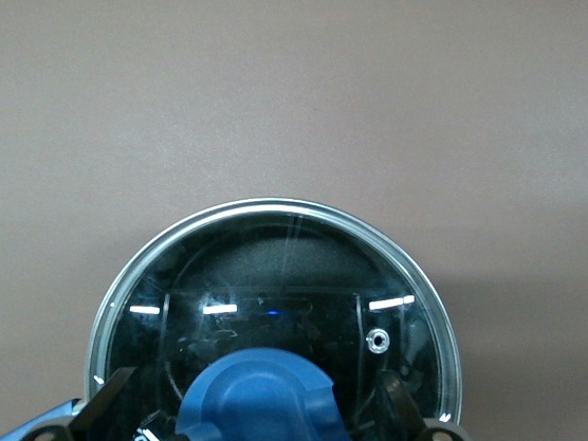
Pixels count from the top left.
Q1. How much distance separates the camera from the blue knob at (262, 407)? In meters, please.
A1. 0.138 m from the camera.

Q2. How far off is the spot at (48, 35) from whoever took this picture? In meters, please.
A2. 0.264 m or so.

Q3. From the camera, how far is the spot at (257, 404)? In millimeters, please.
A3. It's about 138 mm away.

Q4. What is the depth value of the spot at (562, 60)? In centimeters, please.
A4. Somewhere near 26.5 cm.

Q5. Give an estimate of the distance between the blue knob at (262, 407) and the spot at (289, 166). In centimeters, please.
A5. 16.1 cm

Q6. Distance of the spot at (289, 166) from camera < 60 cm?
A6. Yep.

